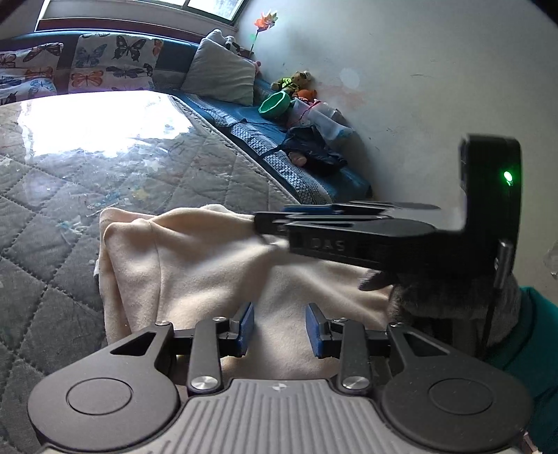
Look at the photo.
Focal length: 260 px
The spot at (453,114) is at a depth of 1.31 m.
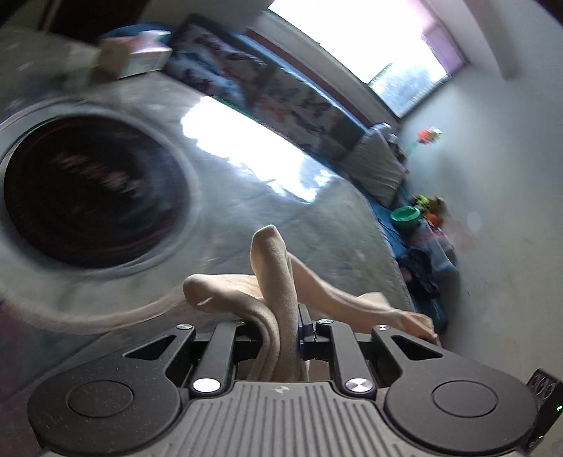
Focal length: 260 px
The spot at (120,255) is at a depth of 0.20 m.
